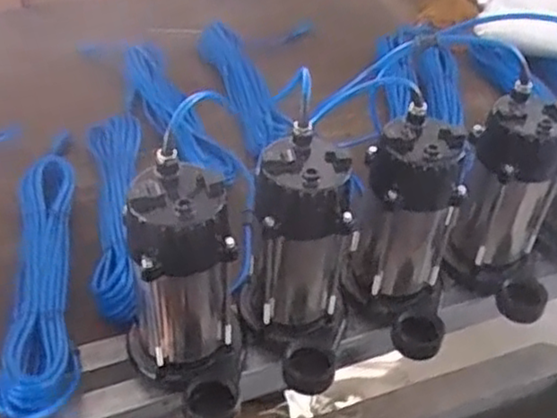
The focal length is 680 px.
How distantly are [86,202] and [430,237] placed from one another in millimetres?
457

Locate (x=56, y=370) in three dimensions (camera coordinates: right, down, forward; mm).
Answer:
(-215, 157, 673)

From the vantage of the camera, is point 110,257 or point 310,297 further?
point 110,257

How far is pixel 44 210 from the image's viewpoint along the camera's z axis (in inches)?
33.73

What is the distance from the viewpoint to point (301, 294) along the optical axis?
0.74 meters

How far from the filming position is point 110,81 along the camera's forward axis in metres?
1.29

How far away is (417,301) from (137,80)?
1.855ft

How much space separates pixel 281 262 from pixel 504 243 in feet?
0.93

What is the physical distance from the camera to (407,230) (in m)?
0.75

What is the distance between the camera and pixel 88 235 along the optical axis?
88.9cm

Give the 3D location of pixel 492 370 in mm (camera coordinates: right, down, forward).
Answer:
(238, 180, 752)

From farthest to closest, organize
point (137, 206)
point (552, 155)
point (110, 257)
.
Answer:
1. point (110, 257)
2. point (552, 155)
3. point (137, 206)

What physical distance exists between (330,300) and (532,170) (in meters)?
0.26

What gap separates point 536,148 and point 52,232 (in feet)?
1.88

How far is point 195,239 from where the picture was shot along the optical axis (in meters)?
0.60

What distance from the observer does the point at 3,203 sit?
1.04 m

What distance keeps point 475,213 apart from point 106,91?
79.7cm

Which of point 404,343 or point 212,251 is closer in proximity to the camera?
point 212,251

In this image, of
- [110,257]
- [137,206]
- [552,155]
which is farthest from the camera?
[110,257]

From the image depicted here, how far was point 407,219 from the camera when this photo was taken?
29.38 inches

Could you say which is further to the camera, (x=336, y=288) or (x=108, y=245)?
(x=108, y=245)

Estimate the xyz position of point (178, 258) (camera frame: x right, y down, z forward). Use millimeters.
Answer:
(-87, 44, 605)

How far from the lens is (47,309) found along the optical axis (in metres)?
0.75
